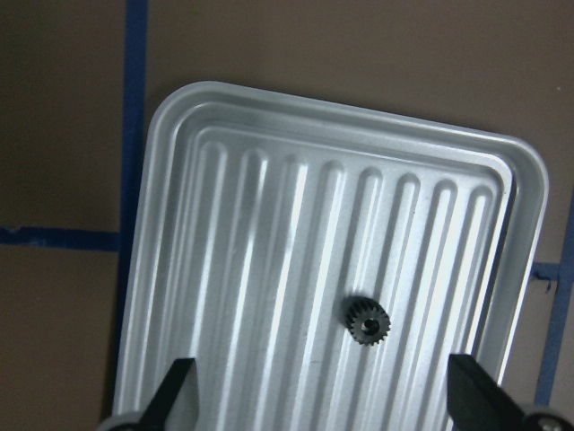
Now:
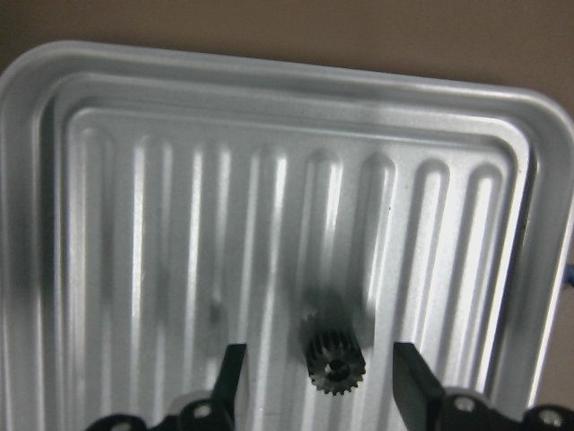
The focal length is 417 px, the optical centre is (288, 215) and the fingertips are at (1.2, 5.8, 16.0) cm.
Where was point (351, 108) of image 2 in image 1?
[393, 140]
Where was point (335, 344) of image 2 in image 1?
[371, 307]
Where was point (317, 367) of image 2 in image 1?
[356, 324]
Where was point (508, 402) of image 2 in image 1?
[489, 361]
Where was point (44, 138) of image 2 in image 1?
[178, 145]
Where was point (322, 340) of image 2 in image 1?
[360, 305]
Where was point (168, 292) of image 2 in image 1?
[251, 263]
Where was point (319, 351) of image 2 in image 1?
[359, 312]
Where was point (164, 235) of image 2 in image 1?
[254, 221]
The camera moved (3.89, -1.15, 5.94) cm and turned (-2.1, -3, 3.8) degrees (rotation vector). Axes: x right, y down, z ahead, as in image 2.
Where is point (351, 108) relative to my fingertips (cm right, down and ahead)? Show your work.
Match in image 1: (393, 140)
Lens distortion: small
Corrected for the turn = (393, 140) rotated by (2.1, 3, -3.8) degrees = (412, 115)
Shift in x = 412 - 351 = 61 px
Pixels from centre = 412 - 288 = 124 px
Depth = (focal length × move right - pixels from centre × move ahead) / shift = (417 × 3.89 - 124 × 5.94) / 61 = (1622.13 - 736.56) / 61 = 885.57 / 61 = 14.5 cm
Right of the camera = (x - centre x) × depth / focal length = (351 - 288) × 14.5 / 417 = 2.2 cm
Down from the camera = (y - centre y) × depth / focal length = (108 - 215) × 14.5 / 417 = -3.7 cm
From the fingertips = (right, down, depth) - fingertips = (2.2, -3.7, 14.5) - (1.2, 5.8, 16.0) = (1.0, -9.5, -1.5) cm
Between the fingers? no
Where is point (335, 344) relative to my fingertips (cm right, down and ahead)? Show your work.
Match in image 1: (371, 307)
Lens distortion: small
Corrected for the turn = (371, 307) rotated by (2.1, 3, -3.8) degrees = (399, 286)
Shift in x = 399 - 335 = 64 px
Pixels from centre = 399 - 288 = 111 px
Depth = (focal length × move right - pixels from centre × move ahead) / shift = (417 × 3.89 - 111 × 5.94) / 64 = (1622.13 - 659.34) / 64 = 962.79 / 64 = 15.0 cm
Right of the camera = (x - centre x) × depth / focal length = (335 - 288) × 15.0 / 417 = 1.7 cm
Down from the camera = (y - centre y) × depth / focal length = (344 - 215) × 15.0 / 417 = 4.6 cm
From the fingertips = (right, down, depth) - fingertips = (1.7, 4.6, 15.0) - (1.2, 5.8, 16.0) = (0.5, -1.2, -1.0) cm
Between the fingers? maybe
